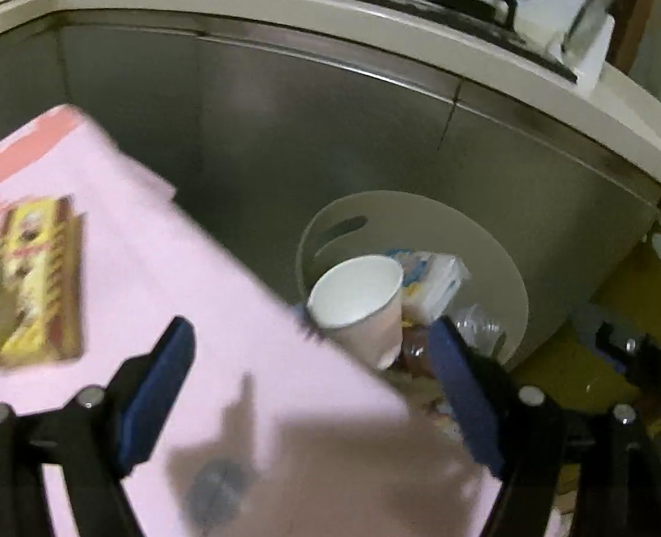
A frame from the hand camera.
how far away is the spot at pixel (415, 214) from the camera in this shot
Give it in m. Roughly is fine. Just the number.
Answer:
0.37
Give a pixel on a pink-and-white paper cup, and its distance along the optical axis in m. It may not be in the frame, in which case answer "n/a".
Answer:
(357, 309), 0.26 m
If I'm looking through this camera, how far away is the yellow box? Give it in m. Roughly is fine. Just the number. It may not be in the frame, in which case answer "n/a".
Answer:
0.16
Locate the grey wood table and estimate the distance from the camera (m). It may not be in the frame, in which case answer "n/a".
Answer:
n/a
